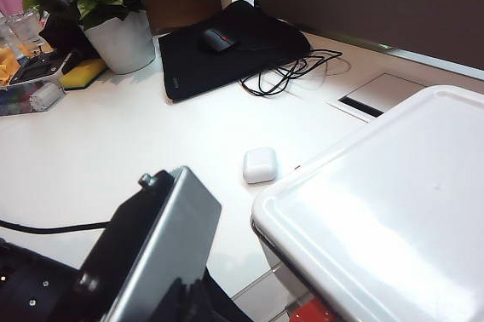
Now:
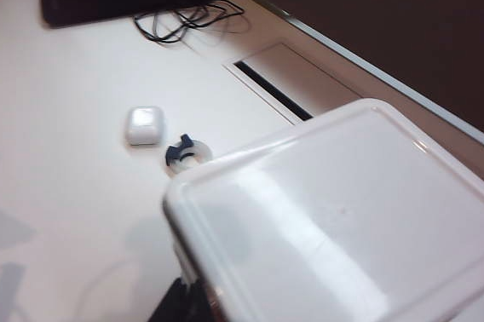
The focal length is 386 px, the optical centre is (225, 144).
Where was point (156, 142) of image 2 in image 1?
[272, 178]
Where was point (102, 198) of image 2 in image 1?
[228, 232]
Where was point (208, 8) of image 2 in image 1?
[307, 60]
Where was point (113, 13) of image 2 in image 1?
[223, 80]
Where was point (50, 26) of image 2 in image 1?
[173, 101]
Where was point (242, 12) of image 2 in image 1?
[338, 54]
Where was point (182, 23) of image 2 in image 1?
[284, 76]
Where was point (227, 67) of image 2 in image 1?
[332, 104]
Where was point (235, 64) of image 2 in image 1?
[340, 100]
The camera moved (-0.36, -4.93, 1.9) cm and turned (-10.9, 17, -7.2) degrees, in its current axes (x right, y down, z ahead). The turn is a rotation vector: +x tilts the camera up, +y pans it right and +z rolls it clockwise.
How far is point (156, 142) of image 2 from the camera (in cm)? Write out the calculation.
In image 1: (272, 178)
Lens distortion: small
Without the rotation = (272, 178) rotated by (10.9, -17, 7.2) degrees = (156, 102)
Disparity in y = 102 - 142 = -40 px
Pixels from centre = 102 - 144 = -42 px
Depth = (focal length * move down - pixels from centre * move ahead) / disparity = (386 * (-4.93) - (-42) * 1.9) / (-40) = (-1902.98 - (-79.8)) / (-40) = -1823.18 / (-40) = 45.6 cm
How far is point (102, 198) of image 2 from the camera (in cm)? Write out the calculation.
In image 1: (228, 232)
Lens distortion: small
Without the rotation = (228, 232) rotated by (10.9, -17, 7.2) degrees = (105, 151)
Disparity in y = 151 - 198 = -47 px
Pixels from centre = 151 - 144 = 7 px
Depth = (focal length * move down - pixels from centre * move ahead) / disparity = (386 * (-4.93) - 7 * 1.9) / (-47) = (-1902.98 - 13.3) / (-47) = -1916.28 / (-47) = 40.8 cm
